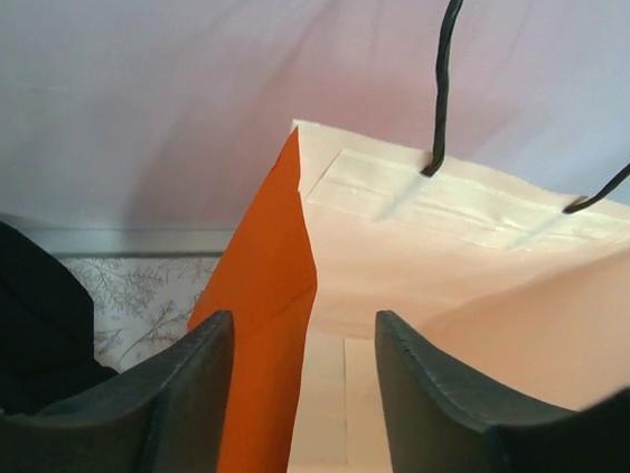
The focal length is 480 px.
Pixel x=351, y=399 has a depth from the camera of 407 mm.
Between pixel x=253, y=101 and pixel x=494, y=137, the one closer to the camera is pixel x=253, y=101.
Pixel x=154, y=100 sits 258 mm from the camera.
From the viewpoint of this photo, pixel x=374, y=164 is 184 mm away.
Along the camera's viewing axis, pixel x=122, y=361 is 356 mm out.
